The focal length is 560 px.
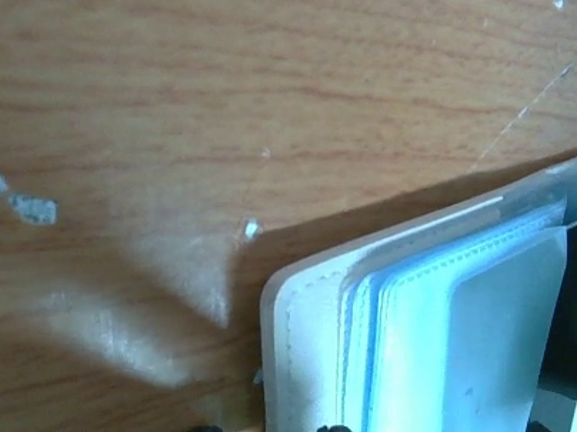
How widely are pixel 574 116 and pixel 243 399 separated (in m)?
0.10

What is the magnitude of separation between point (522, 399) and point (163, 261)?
10.4 centimetres

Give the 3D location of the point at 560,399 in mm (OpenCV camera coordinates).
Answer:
(74, 50, 151)

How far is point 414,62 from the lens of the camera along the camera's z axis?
9.6cm

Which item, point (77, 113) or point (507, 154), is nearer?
point (77, 113)

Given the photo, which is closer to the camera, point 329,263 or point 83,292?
point 83,292

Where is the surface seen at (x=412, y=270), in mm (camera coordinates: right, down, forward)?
(21, 10, 99)

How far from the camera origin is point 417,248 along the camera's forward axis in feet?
0.34

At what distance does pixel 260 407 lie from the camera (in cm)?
9.8

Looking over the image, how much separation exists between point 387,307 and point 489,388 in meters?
0.05

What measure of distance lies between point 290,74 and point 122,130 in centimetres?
2.6

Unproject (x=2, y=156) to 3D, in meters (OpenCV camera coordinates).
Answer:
(-0.032, -0.007, 0.061)

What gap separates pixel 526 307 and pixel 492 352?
1.3 cm

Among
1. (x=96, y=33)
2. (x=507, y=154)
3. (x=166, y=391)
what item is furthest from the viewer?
(x=507, y=154)

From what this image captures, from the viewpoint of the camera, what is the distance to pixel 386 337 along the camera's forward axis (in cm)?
9.9

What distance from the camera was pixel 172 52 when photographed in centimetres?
7.0

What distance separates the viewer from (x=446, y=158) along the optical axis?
10.9cm

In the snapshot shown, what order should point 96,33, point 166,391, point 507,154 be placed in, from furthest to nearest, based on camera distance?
1. point 507,154
2. point 166,391
3. point 96,33

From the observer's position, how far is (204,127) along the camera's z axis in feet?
0.25

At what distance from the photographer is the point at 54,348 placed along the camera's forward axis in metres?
0.07

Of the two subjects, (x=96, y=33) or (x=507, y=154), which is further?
(x=507, y=154)

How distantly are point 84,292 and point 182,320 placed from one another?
16 mm

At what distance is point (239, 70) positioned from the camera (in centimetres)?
7.6
